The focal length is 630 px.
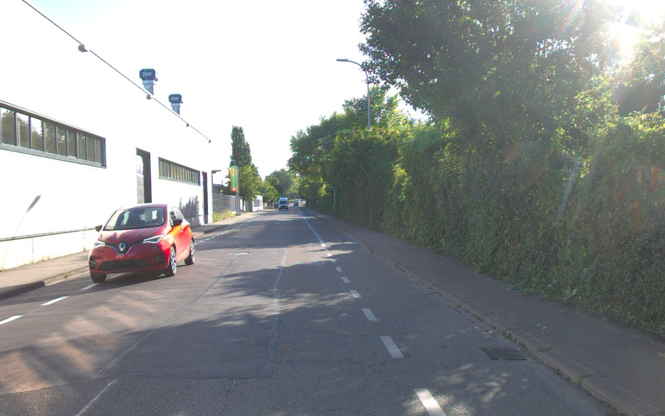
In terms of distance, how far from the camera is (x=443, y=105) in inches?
482

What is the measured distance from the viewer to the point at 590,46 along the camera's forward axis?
11640mm

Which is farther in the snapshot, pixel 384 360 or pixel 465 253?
pixel 465 253

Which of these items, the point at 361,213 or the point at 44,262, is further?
the point at 361,213

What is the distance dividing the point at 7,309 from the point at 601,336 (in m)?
8.92

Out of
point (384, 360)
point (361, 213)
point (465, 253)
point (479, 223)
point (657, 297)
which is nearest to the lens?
point (384, 360)

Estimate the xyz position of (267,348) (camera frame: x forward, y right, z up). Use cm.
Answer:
(668, -69, -141)

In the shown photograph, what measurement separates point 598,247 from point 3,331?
26.7 ft

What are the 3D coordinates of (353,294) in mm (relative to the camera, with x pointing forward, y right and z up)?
(10692, 358, -1400)

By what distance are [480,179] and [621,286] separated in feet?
18.1

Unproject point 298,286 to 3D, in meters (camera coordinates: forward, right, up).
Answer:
(11.77, -0.63, -1.39)

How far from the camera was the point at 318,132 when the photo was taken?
191ft

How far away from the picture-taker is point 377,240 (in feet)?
77.4

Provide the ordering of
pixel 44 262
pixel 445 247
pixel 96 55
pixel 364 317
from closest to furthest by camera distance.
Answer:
1. pixel 364 317
2. pixel 445 247
3. pixel 44 262
4. pixel 96 55

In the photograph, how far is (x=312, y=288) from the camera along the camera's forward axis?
1147cm

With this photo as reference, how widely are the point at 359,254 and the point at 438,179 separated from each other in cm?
341

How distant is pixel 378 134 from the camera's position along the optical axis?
32.5 m

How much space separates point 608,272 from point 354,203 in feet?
114

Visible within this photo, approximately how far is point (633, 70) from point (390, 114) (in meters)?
23.5

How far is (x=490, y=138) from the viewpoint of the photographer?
12.7m

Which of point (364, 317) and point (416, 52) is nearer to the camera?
point (364, 317)

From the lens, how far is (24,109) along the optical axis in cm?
1783

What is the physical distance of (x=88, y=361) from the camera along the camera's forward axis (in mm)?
6152
